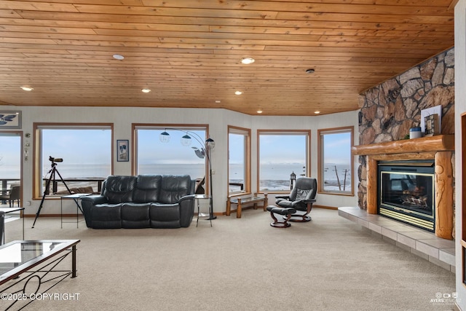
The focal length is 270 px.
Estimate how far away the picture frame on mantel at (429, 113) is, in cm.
333.0
